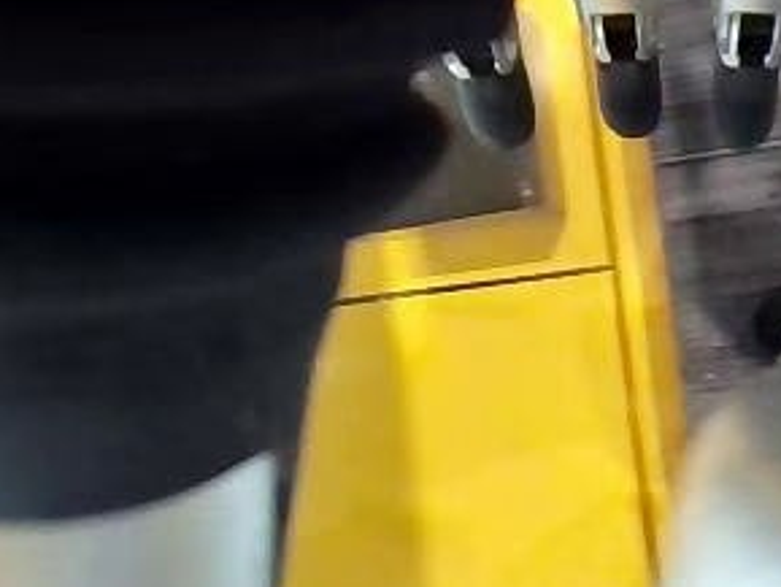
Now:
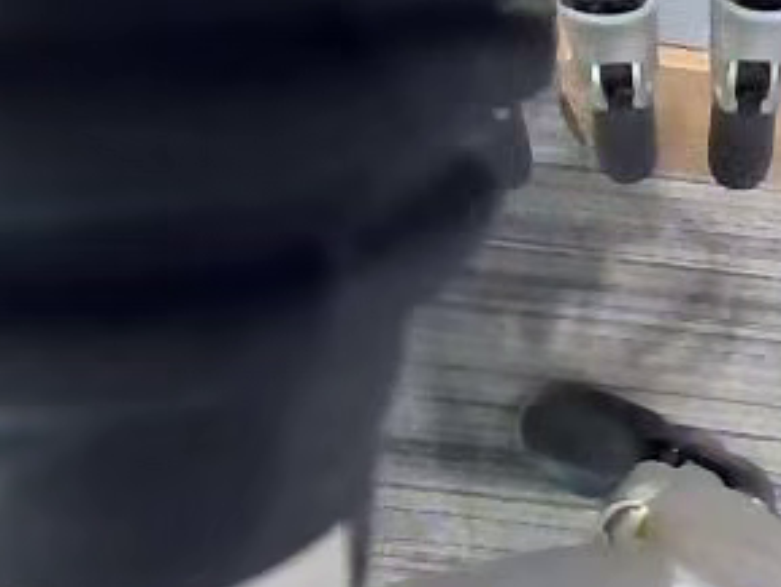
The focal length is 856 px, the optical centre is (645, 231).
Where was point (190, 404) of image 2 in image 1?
on the gripper
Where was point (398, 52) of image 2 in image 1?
on the gripper
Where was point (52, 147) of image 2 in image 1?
on the gripper
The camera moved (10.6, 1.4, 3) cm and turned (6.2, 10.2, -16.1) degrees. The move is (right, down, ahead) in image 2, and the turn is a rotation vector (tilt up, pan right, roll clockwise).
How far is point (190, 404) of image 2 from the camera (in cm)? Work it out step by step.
Same point in image 1: it moves with the camera, so can't triangulate
Estimated depth: about 6.4 cm
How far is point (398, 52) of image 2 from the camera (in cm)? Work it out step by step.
Same point in image 1: it moves with the camera, so can't triangulate
Estimated depth: about 6.6 cm
